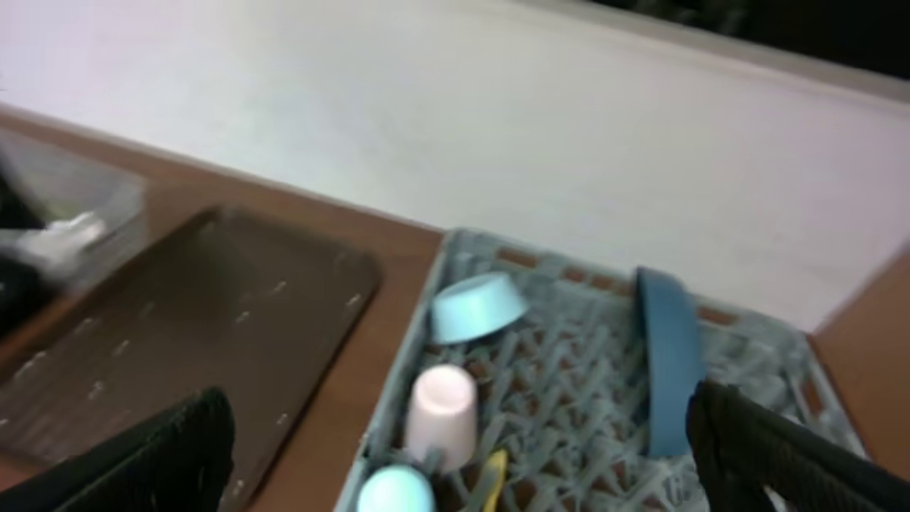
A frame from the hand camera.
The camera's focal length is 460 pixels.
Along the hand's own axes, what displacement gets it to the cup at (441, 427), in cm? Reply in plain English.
Move 1.0 cm to the left, 24.8 cm down and 24.6 cm forward.
